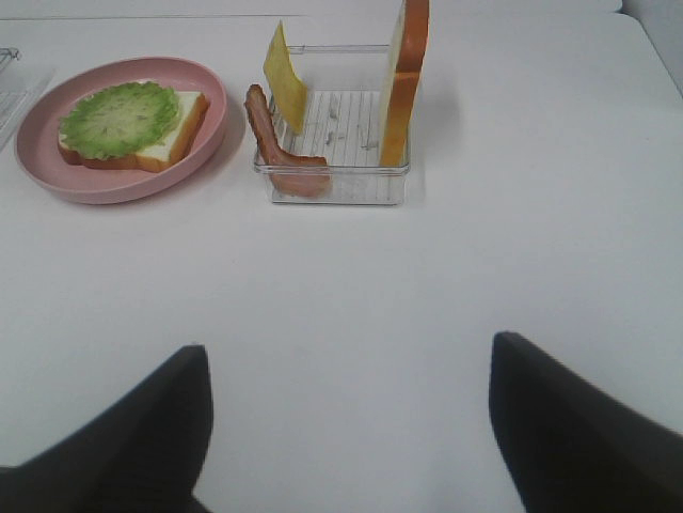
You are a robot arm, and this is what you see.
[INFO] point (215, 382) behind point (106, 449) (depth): 11.7 inches
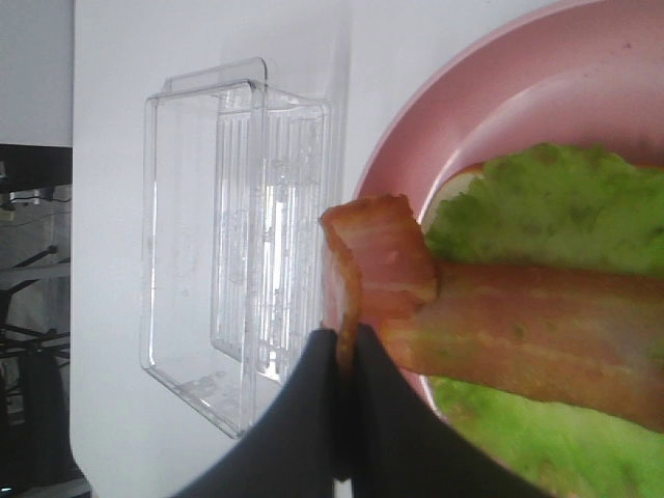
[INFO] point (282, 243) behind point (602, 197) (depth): 6.5 inches
